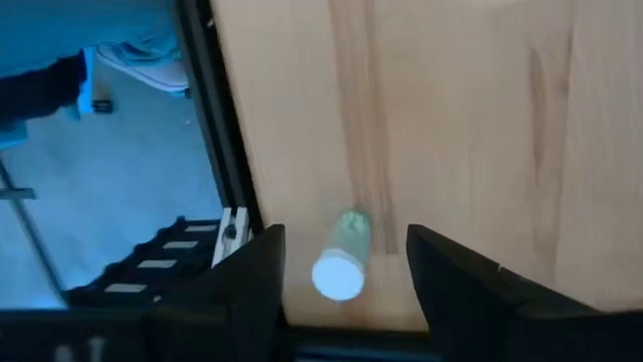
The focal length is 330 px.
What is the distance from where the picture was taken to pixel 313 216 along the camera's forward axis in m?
0.232

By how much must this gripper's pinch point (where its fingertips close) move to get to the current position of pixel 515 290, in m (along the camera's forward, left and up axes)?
(-0.049, -0.026, -0.002)

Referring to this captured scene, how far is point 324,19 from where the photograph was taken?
0.601 feet

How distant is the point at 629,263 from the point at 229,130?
257 mm

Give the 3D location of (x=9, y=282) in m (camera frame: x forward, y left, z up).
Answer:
(1.869, 1.846, -0.603)

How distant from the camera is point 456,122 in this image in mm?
182

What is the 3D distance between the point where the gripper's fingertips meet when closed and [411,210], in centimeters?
11.0

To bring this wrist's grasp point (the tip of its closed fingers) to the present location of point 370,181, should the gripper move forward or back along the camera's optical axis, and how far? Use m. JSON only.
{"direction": "forward", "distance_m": 0.101}

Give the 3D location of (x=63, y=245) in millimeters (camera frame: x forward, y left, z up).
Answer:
(1656, 1357, -346)

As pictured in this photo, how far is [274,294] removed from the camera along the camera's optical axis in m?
0.074

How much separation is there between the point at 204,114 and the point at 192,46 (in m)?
0.044

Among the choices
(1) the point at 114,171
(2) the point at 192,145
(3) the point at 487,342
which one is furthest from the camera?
(1) the point at 114,171

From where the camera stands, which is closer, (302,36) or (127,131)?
(302,36)

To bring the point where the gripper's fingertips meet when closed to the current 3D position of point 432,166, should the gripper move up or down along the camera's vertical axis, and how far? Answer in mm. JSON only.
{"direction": "up", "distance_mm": 26}

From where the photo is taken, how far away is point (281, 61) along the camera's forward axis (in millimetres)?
199

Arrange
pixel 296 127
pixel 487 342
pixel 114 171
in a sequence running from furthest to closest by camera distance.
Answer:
pixel 114 171
pixel 296 127
pixel 487 342

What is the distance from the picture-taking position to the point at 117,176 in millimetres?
1373

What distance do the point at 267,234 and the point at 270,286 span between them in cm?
2.3

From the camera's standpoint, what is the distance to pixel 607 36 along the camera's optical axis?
0.492 ft

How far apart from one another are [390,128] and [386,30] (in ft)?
0.178

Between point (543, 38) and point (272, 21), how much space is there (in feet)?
0.478

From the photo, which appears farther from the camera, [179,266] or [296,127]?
[179,266]

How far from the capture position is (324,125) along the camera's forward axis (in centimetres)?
20.5

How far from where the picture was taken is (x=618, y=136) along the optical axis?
16.2cm

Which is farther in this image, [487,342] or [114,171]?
[114,171]

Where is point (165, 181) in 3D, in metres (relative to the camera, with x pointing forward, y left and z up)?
(1.303, 0.645, -0.008)

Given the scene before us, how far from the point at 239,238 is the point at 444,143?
14.8 cm
